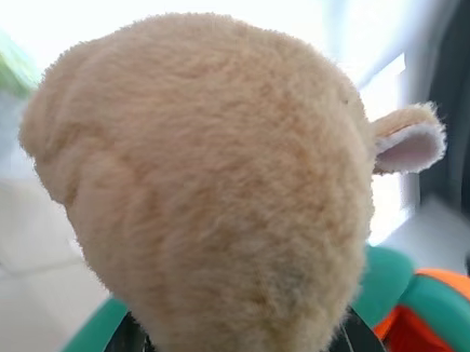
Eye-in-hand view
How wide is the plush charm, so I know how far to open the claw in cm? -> 6.1
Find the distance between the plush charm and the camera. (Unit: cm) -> 5.6
